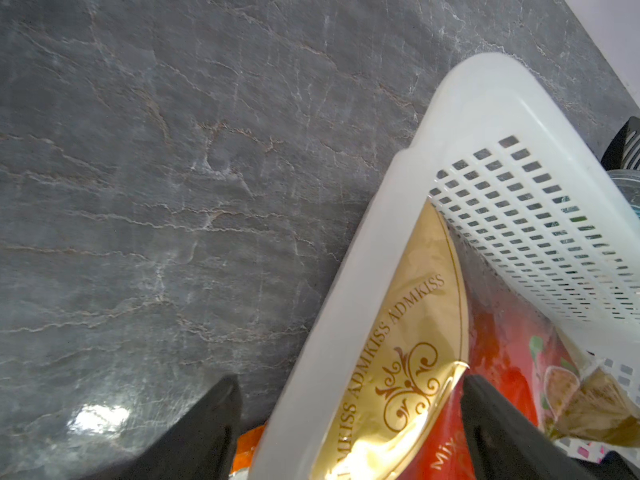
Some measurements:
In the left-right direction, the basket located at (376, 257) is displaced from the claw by 9 millimetres to the right.
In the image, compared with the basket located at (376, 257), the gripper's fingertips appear lower.
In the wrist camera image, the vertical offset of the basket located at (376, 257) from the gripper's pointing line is 44 millimetres up.
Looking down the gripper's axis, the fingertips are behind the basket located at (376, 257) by 12 millimetres.
